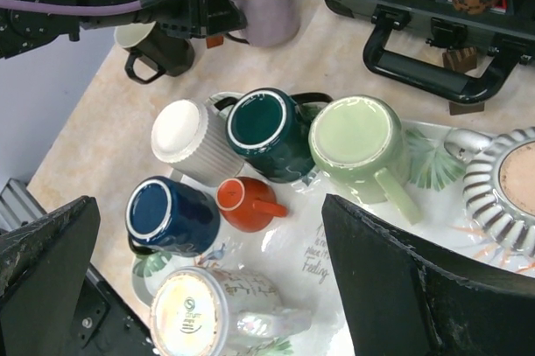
### If the gripper pushed the light green mug at 357,138 sideways away from itself, which way would the light green mug at 357,138 slide, left or right, from the camera's view?
right

### If a person has spotted the small orange mug at 249,206, is looking leftward in the picture the right advice for finding the light green mug at 357,138?
no

### If the picture loses rows of pixels from its bottom, does the light green mug at 357,138 outlast the white mug at 218,313?
yes

